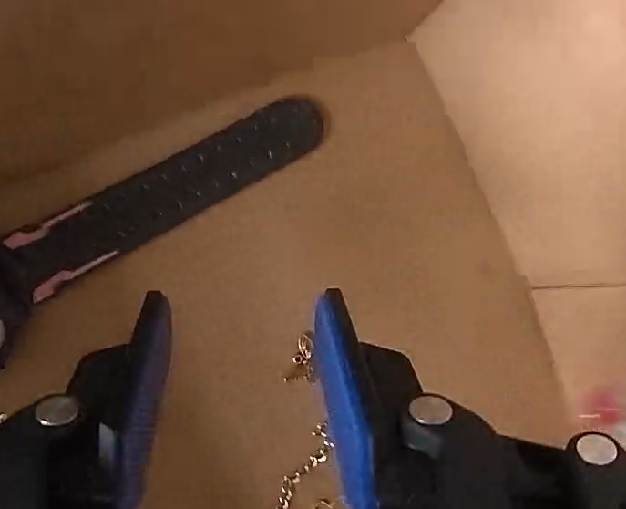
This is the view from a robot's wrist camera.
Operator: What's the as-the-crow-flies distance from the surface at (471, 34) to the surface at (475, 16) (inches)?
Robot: Approximately 0.3 in.
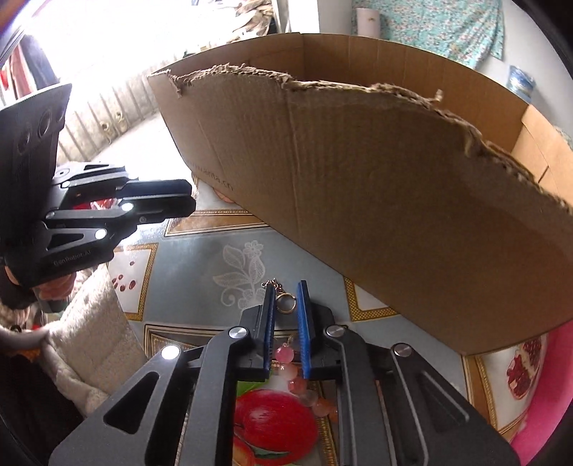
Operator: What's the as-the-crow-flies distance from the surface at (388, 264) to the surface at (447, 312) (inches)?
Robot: Approximately 1.6 in.
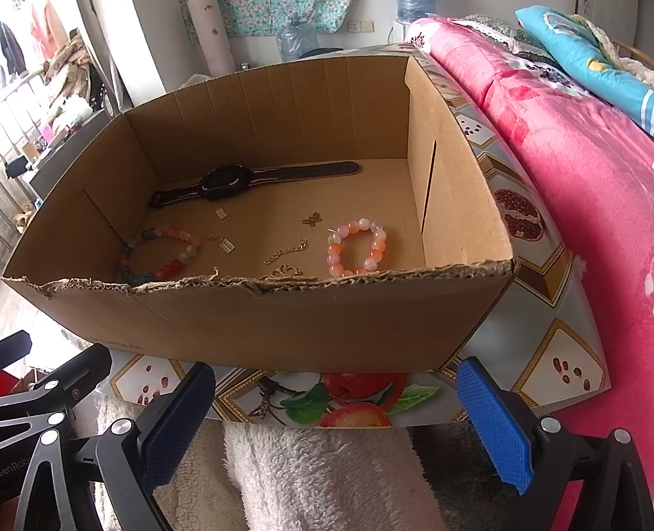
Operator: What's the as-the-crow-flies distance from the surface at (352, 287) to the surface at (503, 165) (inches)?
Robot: Approximately 10.9 in.
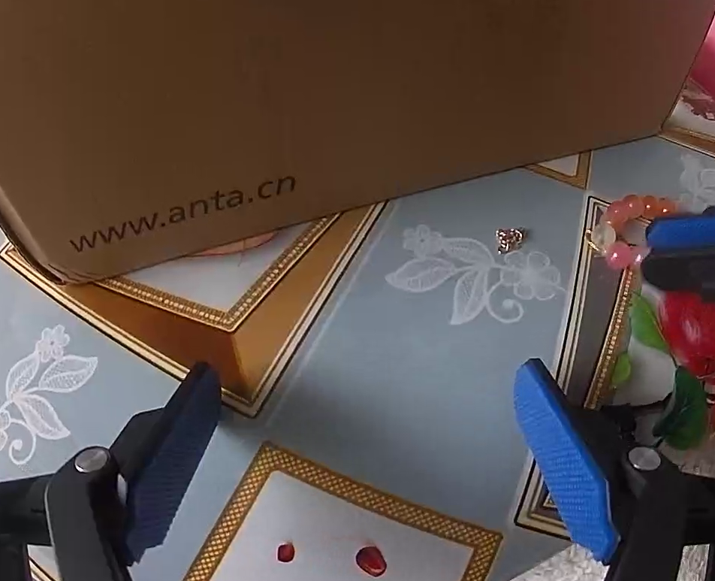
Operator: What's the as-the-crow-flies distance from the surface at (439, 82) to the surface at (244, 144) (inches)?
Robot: Approximately 2.4 in.
